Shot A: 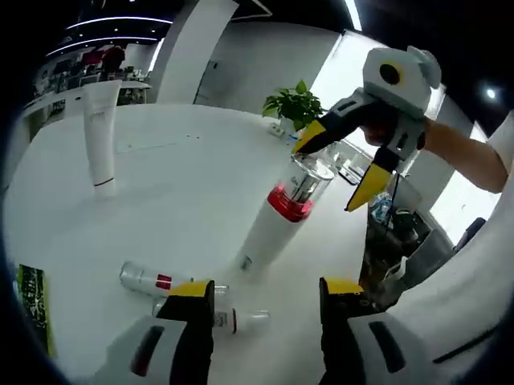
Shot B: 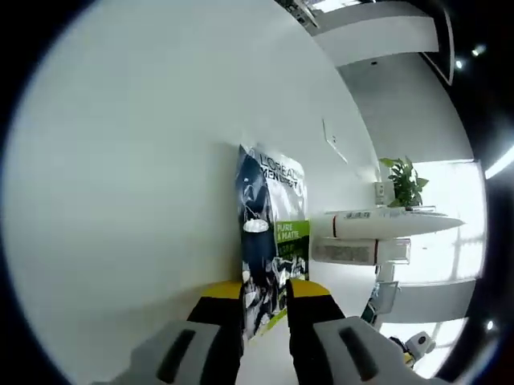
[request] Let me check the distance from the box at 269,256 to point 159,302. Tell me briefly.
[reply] Best guess: 8.7 centimeters.
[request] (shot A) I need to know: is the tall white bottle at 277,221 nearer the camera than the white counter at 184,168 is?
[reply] Yes
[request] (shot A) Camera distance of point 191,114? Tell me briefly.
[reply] The camera is 70.2 centimeters from point 191,114.
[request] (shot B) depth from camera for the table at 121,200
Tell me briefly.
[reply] That's 6.8 centimeters.
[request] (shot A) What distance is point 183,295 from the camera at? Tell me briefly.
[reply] The depth is 7.6 centimeters.
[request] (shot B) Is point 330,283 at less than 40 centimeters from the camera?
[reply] Yes
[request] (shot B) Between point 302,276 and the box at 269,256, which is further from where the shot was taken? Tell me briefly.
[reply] It's point 302,276.
